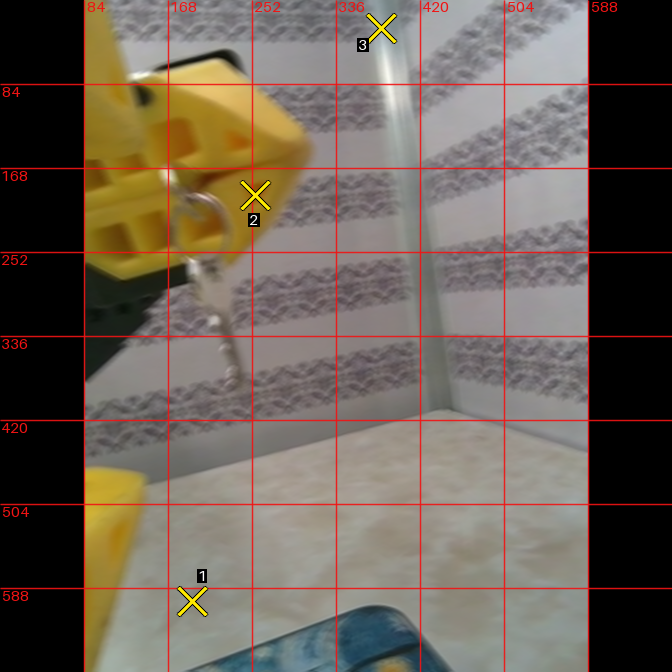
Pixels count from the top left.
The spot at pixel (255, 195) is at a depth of 13.0 cm.
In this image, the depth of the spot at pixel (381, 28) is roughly 79.2 cm.
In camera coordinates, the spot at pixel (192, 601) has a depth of 38.6 cm.
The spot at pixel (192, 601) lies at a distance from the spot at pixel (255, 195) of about 35.3 cm.
